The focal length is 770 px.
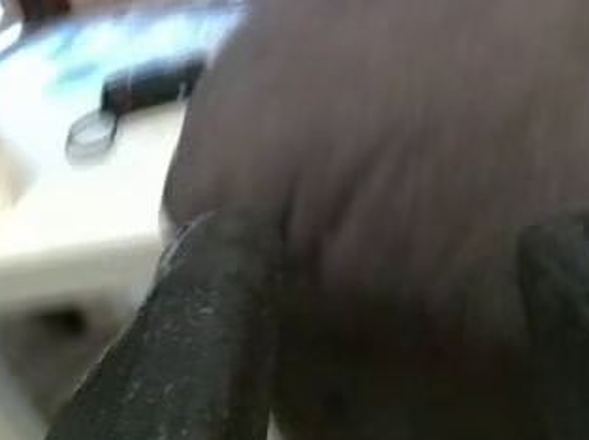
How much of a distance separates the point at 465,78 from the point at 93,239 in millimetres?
453

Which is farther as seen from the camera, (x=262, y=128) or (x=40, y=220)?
(x=40, y=220)

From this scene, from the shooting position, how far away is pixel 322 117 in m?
0.235

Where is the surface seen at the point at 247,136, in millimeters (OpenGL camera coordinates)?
(-15, 27, -247)

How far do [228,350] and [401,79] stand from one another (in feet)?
0.590

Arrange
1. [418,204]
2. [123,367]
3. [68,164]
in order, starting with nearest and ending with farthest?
[123,367]
[418,204]
[68,164]

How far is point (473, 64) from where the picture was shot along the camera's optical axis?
230 millimetres

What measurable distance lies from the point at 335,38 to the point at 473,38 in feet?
0.153

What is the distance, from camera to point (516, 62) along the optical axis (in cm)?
22.9

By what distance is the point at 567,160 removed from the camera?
0.214 metres

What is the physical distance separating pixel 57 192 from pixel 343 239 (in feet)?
1.711

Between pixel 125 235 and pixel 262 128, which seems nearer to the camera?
pixel 262 128

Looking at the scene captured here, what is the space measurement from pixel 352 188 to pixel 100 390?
0.171 meters

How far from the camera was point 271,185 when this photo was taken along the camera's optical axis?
9.41 inches

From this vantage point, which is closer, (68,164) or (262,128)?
(262,128)

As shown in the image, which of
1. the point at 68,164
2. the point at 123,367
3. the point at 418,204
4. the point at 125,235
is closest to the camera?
the point at 123,367

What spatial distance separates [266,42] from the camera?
277 mm

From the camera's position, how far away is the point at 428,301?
23.4cm

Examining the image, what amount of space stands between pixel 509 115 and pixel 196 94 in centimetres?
12.9

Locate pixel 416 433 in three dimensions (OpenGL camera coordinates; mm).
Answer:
(49, -86, -306)

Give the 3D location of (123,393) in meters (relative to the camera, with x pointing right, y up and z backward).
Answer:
(-0.014, -0.014, -0.062)

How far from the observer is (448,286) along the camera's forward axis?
0.228 meters

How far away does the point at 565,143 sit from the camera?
0.706 feet
